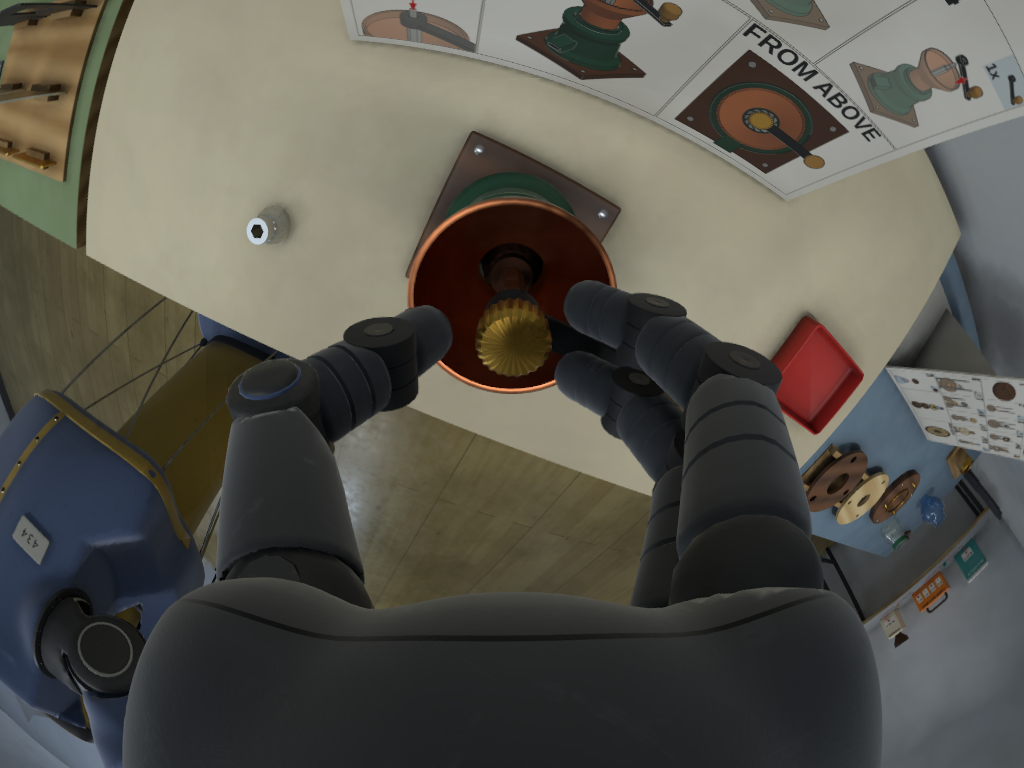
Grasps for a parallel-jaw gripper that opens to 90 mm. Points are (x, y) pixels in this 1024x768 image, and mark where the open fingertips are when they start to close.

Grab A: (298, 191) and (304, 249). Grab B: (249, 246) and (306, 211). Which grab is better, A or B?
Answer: B

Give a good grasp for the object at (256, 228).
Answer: [[266, 196], [283, 251]]

